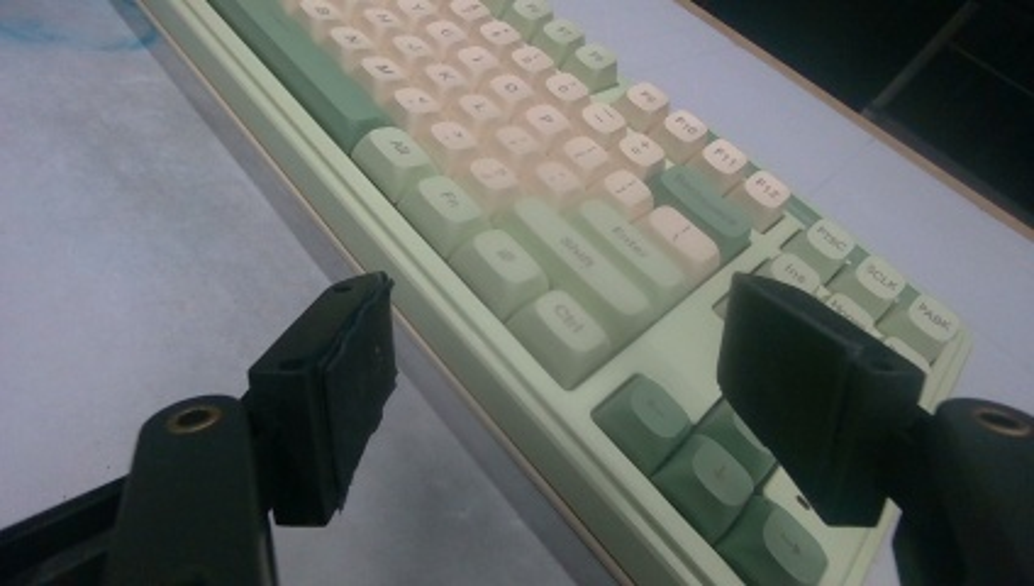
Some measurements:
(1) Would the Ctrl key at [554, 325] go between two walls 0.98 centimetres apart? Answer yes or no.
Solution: no
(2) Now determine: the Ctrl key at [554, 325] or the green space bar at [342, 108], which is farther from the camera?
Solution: the green space bar
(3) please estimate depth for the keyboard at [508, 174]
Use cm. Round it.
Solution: 16 centimetres
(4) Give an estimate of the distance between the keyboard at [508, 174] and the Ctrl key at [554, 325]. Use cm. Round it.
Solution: 5 centimetres
